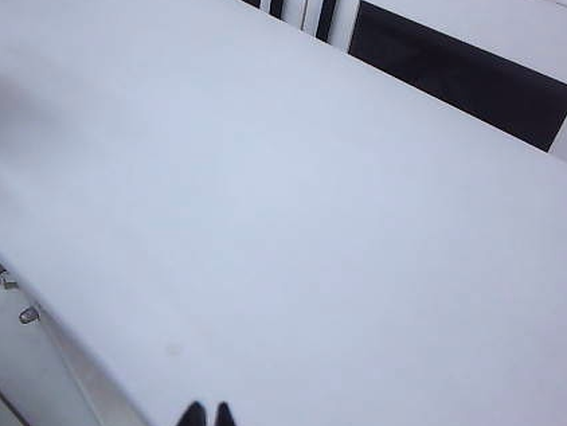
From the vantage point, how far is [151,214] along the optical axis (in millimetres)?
453

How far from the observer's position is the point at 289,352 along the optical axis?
15.06 inches

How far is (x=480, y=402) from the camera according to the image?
37.8 cm

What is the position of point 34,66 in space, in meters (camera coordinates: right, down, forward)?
(-0.240, -0.141, 0.575)

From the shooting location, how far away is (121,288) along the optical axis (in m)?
0.398

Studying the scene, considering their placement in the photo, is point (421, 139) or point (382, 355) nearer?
point (382, 355)

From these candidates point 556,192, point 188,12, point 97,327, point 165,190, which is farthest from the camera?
point 188,12

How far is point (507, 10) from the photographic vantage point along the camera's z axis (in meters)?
0.614

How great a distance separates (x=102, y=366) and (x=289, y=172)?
0.228 m

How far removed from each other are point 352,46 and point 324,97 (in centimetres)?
16.2

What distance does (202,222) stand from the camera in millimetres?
454

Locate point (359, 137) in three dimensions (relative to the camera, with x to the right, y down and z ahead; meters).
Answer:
(0.071, -0.071, 0.572)

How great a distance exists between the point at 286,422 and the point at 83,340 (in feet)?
0.420

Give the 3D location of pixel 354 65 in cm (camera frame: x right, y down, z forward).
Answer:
(7.9, -16.6, 67.8)

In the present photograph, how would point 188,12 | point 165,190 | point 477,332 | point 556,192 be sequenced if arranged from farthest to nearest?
point 188,12 → point 556,192 → point 165,190 → point 477,332

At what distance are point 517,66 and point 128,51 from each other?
40.6cm

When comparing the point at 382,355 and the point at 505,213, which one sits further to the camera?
the point at 505,213

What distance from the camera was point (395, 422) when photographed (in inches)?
14.14

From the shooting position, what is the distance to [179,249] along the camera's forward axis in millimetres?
431

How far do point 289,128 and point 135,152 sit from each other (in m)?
0.147

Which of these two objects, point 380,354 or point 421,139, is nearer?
point 380,354

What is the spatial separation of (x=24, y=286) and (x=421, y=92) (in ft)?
1.460

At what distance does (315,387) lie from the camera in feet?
1.207
